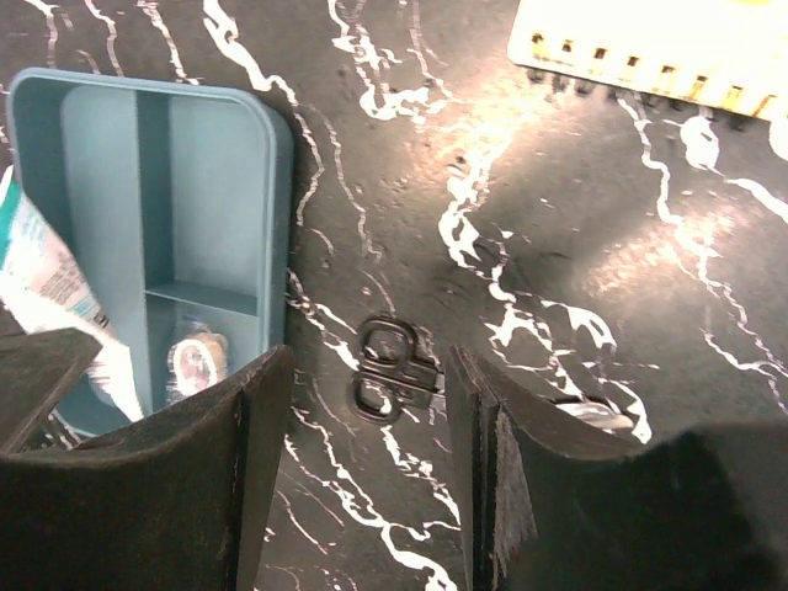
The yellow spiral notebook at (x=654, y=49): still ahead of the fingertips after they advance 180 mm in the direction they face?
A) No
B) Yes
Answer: A) No
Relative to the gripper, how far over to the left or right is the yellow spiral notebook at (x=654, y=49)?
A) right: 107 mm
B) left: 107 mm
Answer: A) right: 107 mm
